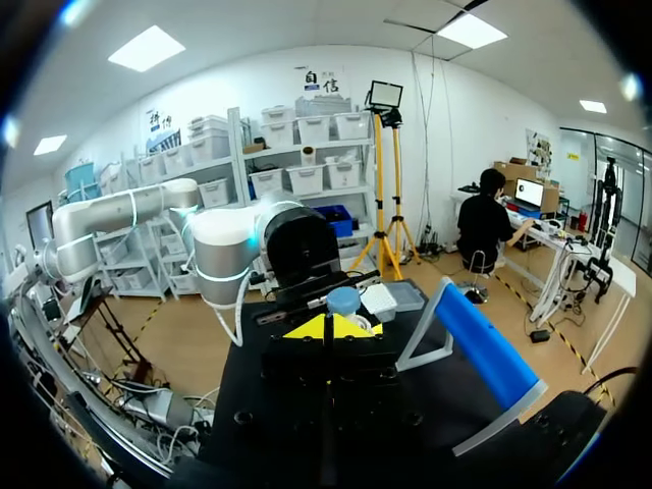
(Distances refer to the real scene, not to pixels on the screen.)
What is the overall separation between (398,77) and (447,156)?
1.165 m

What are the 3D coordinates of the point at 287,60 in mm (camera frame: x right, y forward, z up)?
(-468, 1732, 1949)

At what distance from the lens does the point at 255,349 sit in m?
0.561

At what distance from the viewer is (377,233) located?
187.8 cm

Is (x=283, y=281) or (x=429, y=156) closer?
(x=283, y=281)

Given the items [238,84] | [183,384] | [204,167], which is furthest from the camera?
[238,84]

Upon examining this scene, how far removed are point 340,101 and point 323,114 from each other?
0.813ft

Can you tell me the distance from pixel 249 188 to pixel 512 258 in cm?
322.6

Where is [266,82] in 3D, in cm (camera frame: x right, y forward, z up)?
(-69.2, 180.2, 168.7)

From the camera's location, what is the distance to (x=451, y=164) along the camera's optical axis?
7.778 ft

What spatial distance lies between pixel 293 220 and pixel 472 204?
1686 millimetres

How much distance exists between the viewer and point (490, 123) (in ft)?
7.211

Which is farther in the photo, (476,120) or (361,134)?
(476,120)

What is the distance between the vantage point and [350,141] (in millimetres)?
1663

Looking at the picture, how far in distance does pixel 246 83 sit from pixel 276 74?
13.70 inches

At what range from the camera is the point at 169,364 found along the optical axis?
1168 mm

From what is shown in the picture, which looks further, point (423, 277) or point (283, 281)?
point (423, 277)

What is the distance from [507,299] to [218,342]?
8.771ft

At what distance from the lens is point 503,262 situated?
1682 mm

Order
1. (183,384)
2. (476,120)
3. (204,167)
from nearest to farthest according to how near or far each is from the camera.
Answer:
(183,384) → (204,167) → (476,120)

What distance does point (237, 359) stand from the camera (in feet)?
1.722

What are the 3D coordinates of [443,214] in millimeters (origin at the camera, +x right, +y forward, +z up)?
(1518, 2593, 317)

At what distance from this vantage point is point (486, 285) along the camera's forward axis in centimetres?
177.5
